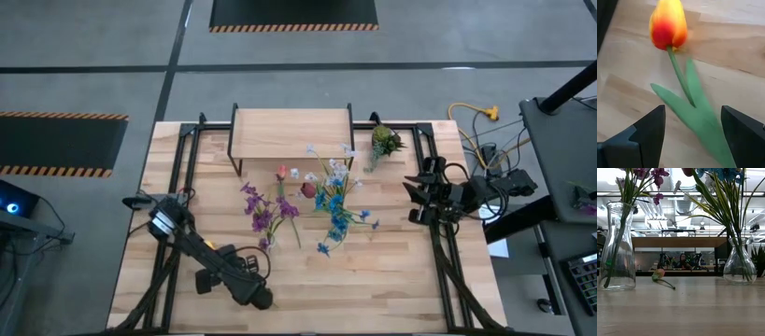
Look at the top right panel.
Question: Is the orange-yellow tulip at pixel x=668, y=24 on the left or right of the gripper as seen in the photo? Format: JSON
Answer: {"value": "left"}

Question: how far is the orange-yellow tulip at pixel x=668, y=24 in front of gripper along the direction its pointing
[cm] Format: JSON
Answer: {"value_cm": 4.0}

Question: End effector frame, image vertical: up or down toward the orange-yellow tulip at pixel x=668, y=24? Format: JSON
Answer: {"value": "up"}

